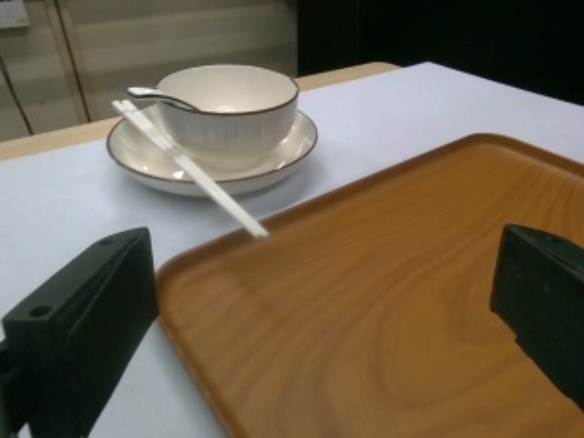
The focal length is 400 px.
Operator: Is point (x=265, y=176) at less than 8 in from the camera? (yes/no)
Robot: No
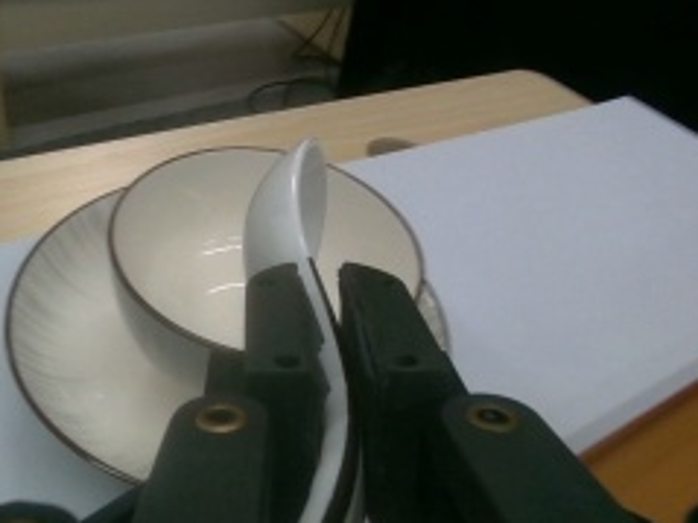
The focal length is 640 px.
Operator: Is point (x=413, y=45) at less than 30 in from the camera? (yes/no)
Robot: No
